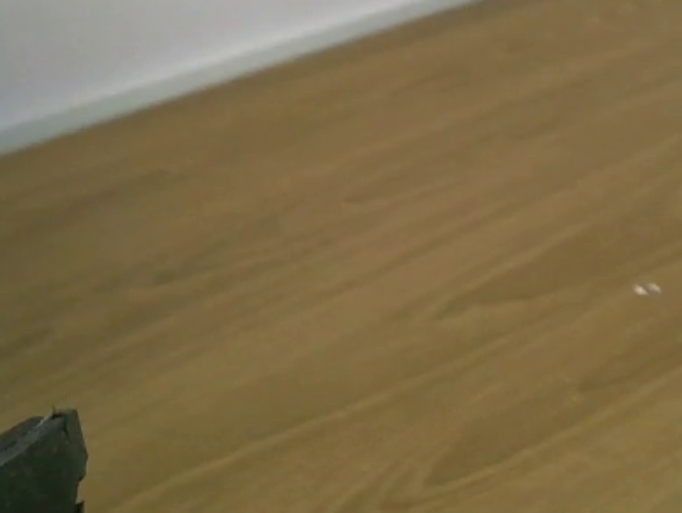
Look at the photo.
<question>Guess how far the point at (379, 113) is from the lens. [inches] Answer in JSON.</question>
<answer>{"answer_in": 18.3}</answer>
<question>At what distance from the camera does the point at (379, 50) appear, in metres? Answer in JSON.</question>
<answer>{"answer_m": 0.496}</answer>
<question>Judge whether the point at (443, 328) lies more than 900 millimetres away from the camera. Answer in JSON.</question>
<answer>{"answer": false}</answer>
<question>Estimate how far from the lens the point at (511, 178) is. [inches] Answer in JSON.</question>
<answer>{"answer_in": 17.2}</answer>
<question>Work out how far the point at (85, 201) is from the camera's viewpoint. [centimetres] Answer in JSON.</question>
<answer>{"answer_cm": 42.4}</answer>
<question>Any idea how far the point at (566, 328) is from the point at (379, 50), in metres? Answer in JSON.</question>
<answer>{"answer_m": 0.242}</answer>
